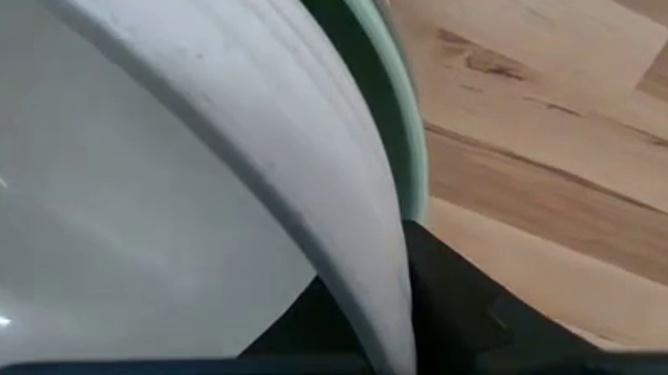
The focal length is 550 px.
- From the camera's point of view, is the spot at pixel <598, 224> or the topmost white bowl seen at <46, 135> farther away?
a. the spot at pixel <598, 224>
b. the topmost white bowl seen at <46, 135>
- a
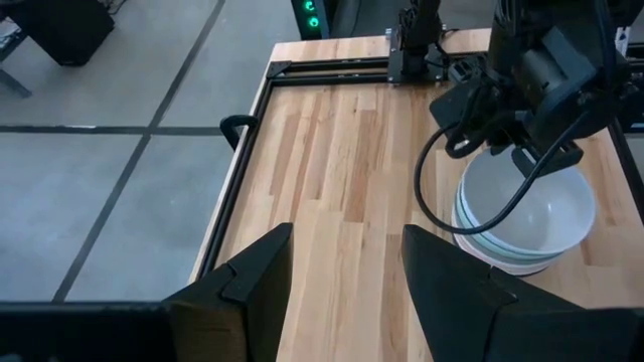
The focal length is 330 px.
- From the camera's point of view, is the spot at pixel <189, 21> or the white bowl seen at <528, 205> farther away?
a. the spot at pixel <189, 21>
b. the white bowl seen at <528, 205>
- a
